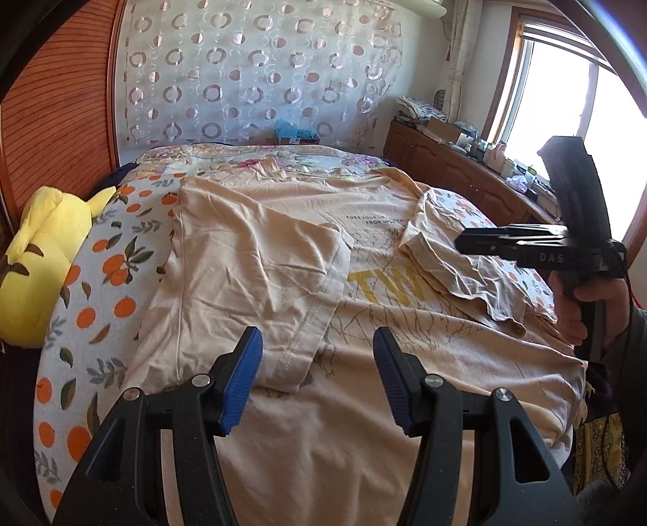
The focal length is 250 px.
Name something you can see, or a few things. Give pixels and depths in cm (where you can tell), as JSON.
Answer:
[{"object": "yellow lettering", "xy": [388, 285], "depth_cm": 22.7}, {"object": "wooden wall panel", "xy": [57, 105]}, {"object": "beige T-shirt", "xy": [364, 324], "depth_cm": 19.1}, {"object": "orange-print bedsheet", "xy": [101, 259]}, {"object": "yellow plush toy", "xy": [41, 259]}]

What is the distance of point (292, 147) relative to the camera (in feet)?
4.079

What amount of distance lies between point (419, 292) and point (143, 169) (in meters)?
1.055

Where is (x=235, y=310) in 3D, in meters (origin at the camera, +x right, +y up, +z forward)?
(-0.058, -0.027, 0.169)

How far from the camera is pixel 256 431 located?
116mm

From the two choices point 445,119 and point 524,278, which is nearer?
point 524,278

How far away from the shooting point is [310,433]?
12.1 centimetres

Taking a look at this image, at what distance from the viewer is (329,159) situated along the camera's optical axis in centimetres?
121.2

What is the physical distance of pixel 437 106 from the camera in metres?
1.723

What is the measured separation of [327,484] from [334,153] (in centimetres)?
144.2

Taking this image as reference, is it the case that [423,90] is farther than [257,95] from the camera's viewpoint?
Yes

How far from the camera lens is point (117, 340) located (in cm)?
13.1

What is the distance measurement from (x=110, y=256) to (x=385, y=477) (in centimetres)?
28.4

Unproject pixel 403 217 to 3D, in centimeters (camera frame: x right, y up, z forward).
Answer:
(12.1, 7.7, 33.2)

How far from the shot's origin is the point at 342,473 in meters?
0.105

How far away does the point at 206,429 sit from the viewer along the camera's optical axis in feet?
0.202

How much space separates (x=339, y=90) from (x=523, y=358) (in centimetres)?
210.4

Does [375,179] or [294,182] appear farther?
[375,179]
